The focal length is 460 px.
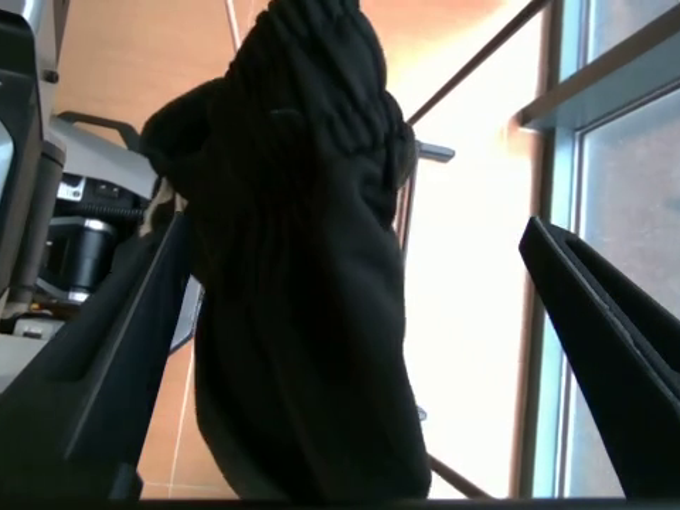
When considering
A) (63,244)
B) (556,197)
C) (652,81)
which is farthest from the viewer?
(556,197)

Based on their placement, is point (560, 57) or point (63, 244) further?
point (560, 57)

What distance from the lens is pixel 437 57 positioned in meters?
1.39

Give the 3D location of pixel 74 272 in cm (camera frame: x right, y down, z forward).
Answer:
(-53.8, 3.5, 90.2)

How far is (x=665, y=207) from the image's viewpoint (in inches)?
42.98

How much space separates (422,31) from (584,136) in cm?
57.5

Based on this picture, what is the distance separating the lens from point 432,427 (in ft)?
4.10

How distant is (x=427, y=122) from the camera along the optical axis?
1.35 metres

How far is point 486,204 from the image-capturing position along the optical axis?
1358mm

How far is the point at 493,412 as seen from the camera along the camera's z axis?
1.29 meters

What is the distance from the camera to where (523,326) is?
1.34 m

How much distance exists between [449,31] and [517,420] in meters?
1.17

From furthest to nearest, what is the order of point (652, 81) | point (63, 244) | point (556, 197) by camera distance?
point (556, 197) > point (652, 81) > point (63, 244)

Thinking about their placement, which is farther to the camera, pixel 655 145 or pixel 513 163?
pixel 513 163

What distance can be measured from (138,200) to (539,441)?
118.1 centimetres

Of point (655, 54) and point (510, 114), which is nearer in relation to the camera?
point (655, 54)

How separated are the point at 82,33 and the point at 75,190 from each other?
51.2cm

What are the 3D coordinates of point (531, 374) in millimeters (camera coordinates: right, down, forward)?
(539, 336, 1305)

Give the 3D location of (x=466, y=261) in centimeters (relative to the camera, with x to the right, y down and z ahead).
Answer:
(36.0, 1.6, 132.3)

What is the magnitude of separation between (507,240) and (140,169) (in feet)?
3.32

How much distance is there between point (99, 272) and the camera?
36.65 inches

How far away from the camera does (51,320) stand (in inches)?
37.53

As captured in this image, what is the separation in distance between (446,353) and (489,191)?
48.9cm
